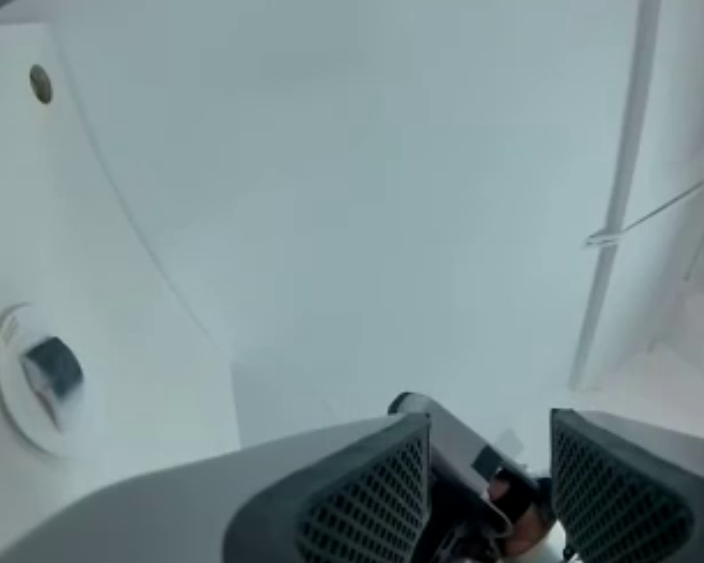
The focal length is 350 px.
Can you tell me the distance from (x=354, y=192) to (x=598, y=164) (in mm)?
855

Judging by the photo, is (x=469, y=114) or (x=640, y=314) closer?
(x=469, y=114)

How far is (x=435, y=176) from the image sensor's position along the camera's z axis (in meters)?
0.820

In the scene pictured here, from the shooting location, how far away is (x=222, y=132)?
656mm

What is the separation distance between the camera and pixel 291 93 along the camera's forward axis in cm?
64.2

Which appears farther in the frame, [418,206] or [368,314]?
[368,314]

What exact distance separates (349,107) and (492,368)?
1.215m

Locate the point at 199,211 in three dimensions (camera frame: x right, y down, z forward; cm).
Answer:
(-31.3, -13.4, 73.3)

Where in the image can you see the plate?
(12, 393)

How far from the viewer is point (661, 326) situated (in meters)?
1.879

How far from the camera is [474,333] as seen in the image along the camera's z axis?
1.236m

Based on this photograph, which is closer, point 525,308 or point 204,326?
point 204,326

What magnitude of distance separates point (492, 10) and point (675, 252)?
1.761 meters

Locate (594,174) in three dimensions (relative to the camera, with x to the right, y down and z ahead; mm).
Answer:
(808, -369, 954)

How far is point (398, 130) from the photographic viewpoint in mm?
731

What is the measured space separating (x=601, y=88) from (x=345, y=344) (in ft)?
3.643

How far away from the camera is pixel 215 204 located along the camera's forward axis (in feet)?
2.408

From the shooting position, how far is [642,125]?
814 millimetres
